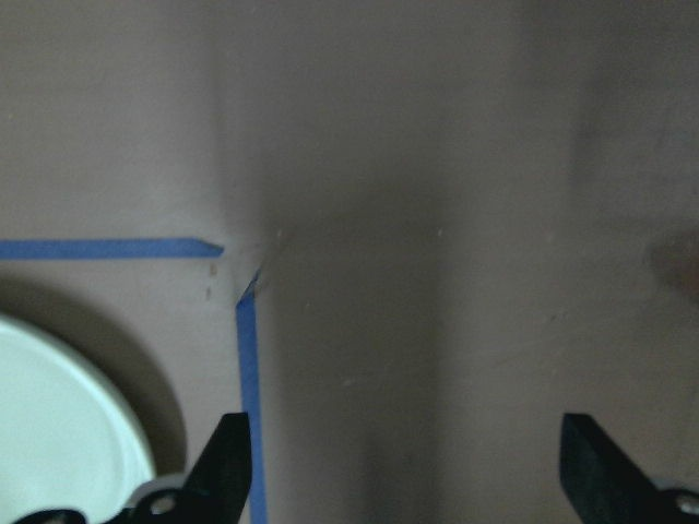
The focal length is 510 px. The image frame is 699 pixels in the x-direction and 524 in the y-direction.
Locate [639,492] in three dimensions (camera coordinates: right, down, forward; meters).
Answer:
(0.057, 0.047, 0.103)

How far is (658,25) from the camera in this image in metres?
0.212

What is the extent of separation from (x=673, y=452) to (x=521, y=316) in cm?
13.0

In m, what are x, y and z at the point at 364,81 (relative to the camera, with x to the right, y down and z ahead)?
(0.002, -0.077, 0.219)

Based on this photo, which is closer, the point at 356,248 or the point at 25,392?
the point at 356,248

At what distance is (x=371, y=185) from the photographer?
23.5 centimetres

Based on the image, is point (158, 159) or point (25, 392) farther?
point (25, 392)

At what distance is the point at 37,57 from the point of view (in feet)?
0.706

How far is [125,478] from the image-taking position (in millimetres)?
282

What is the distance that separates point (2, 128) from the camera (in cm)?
22.5

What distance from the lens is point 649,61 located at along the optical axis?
0.711 ft

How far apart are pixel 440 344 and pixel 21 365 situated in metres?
0.216

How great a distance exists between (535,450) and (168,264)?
0.731ft

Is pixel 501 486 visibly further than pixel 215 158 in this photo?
Yes

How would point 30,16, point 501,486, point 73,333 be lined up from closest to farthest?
point 30,16 < point 73,333 < point 501,486

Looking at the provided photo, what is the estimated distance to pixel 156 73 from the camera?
0.218m

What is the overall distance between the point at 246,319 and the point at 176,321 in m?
0.035

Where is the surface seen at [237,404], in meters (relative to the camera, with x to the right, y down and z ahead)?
(-0.066, 0.078, 0.276)

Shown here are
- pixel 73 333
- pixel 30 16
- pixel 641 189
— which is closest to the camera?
pixel 30 16

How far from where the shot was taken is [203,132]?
0.226m

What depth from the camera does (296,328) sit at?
0.261 meters

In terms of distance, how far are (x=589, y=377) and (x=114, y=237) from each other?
0.252m

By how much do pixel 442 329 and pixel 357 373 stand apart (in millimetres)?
51
